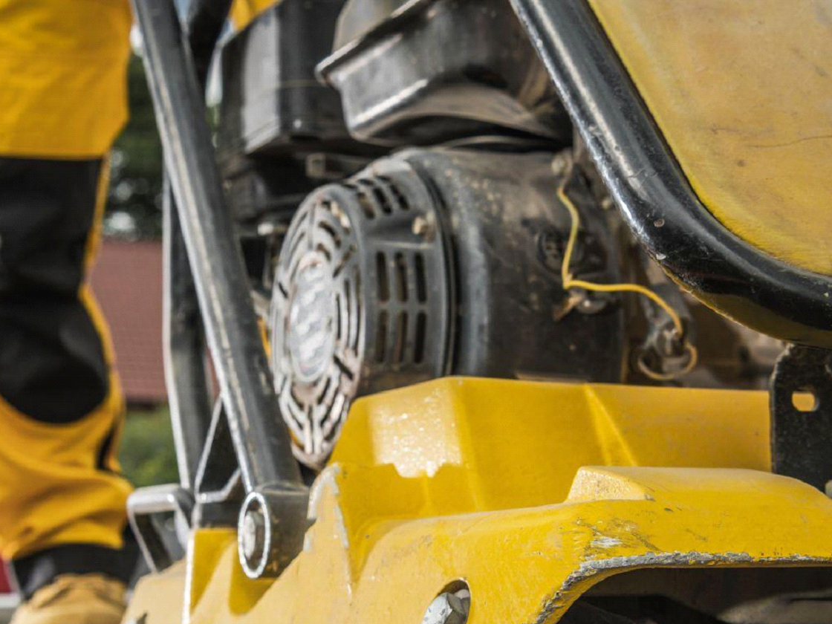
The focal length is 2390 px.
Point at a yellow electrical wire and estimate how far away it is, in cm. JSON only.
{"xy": [603, 287], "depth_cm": 196.4}
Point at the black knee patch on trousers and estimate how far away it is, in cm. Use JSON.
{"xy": [28, 280], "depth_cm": 285.1}
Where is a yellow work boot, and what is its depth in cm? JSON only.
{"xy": [65, 622], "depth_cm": 281.6}
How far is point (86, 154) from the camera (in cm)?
280.8
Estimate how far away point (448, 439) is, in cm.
190.5
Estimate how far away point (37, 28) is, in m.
2.69
